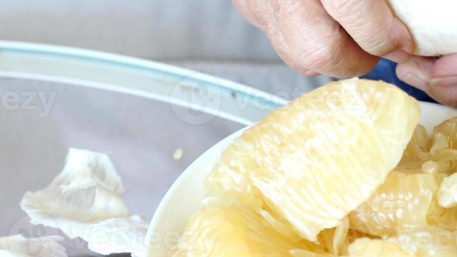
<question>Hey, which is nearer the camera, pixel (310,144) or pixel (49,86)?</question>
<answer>pixel (310,144)</answer>
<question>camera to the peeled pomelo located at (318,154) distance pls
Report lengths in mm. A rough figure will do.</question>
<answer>428</answer>
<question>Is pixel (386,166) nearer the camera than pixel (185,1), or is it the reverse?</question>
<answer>pixel (386,166)</answer>
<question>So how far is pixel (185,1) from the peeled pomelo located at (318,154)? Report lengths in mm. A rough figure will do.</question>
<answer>183</answer>
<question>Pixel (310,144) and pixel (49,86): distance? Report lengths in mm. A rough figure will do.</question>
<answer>155</answer>
